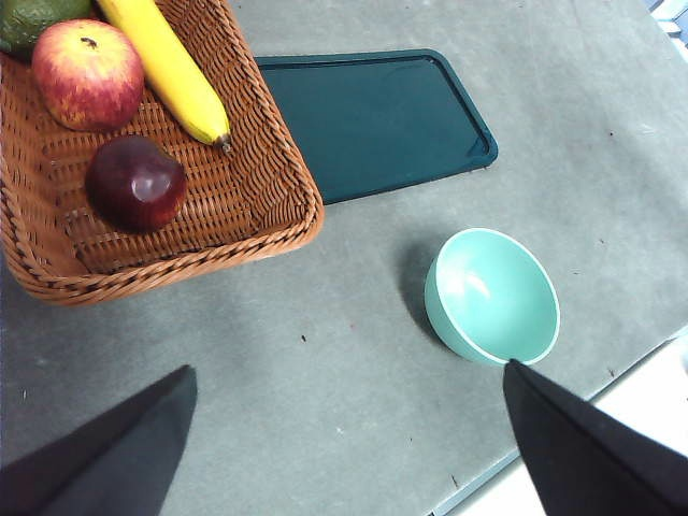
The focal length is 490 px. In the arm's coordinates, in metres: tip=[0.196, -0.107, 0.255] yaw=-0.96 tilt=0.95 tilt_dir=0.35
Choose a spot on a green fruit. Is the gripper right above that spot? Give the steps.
Green fruit: at (32, 20)
Where the gripper would land: (229, 486)
Offset right in the image ≈ -0.181 m
Offset up in the image ≈ 0.280 m
Image right, in the arm's axes = (cos(yaw), sin(yaw)) = (cos(-0.96), sin(-0.96)) = (0.574, -0.819)
Image up, in the arm's axes = (-sin(yaw), cos(yaw)) = (0.819, 0.574)
Move = offset right * image right + offset up * image up = -0.181 * (0.574, -0.819) + 0.280 * (0.819, 0.574) = (0.125, 0.309) m
Goal = tip + move = (0.196, -0.107) + (0.125, 0.309) = (0.321, 0.202) m
Distance to move = sqrt(0.125^2 + 0.309^2) = 0.333 m
Lined up (within 0.02 m)? 0.333 >= 0.02, so no
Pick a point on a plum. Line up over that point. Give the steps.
Plum: at (137, 184)
Where the gripper would land: (229, 486)
Offset right in the image ≈ -0.087 m
Offset up in the image ≈ 0.160 m
Image right, in the arm's axes = (cos(yaw), sin(yaw)) = (cos(-0.96), sin(-0.96)) = (0.574, -0.819)
Image up, in the arm's axes = (-sin(yaw), cos(yaw)) = (0.819, 0.574)
Move = offset right * image right + offset up * image up = -0.087 * (0.574, -0.819) + 0.160 * (0.819, 0.574) = (0.081, 0.163) m
Goal = tip + move = (0.196, -0.107) + (0.081, 0.163) = (0.277, 0.056) m
Distance to move = sqrt(0.081^2 + 0.163^2) = 0.182 m
Lined up before the move (within 0.02 m)? 0.182 >= 0.02, so no
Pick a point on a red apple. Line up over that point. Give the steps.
Red apple: at (86, 72)
Where the gripper would land: (229, 486)
Offset right in the image ≈ -0.132 m
Offset up in the image ≈ 0.232 m
Image right, in the arm's axes = (cos(yaw), sin(yaw)) = (cos(-0.96), sin(-0.96)) = (0.574, -0.819)
Image up, in the arm's axes = (-sin(yaw), cos(yaw)) = (0.819, 0.574)
Move = offset right * image right + offset up * image up = -0.132 * (0.574, -0.819) + 0.232 * (0.819, 0.574) = (0.114, 0.241) m
Goal = tip + move = (0.196, -0.107) + (0.114, 0.241) = (0.310, 0.134) m
Distance to move = sqrt(0.114^2 + 0.241^2) = 0.267 m
Lined up before the move (within 0.02 m)? 0.267 >= 0.02, so no
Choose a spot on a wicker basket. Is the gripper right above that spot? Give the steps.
Wicker basket: at (252, 205)
Where the gripper would land: (229, 486)
Offset right in the image ≈ -0.011 m, ignoring height (the point only appears right of the landing spot because of the viewpoint)
Offset up in the image ≈ 0.204 m
Image right, in the arm's axes = (cos(yaw), sin(yaw)) = (cos(-0.96), sin(-0.96)) = (0.574, -0.819)
Image up, in the arm's axes = (-sin(yaw), cos(yaw)) = (0.819, 0.574)
Move = offset right * image right + offset up * image up = -0.011 * (0.574, -0.819) + 0.204 * (0.819, 0.574) = (0.161, 0.126) m
Goal = tip + move = (0.196, -0.107) + (0.161, 0.126) = (0.357, 0.019) m
Distance to move = sqrt(0.161^2 + 0.126^2) = 0.204 m
Lined up (within 0.02 m)? 0.204 >= 0.02, so no
